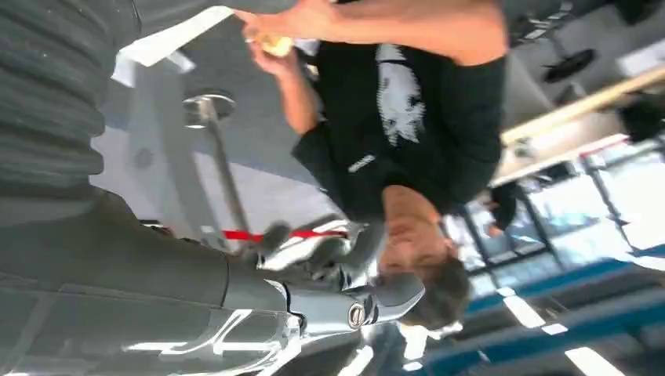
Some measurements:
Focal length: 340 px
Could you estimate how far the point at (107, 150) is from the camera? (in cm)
217 cm
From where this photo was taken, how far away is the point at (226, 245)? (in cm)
141 cm
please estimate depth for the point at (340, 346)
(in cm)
486 cm
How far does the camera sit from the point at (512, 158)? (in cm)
276 cm
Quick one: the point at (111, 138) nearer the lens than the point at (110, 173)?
Yes
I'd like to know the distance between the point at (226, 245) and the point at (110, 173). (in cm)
160 cm
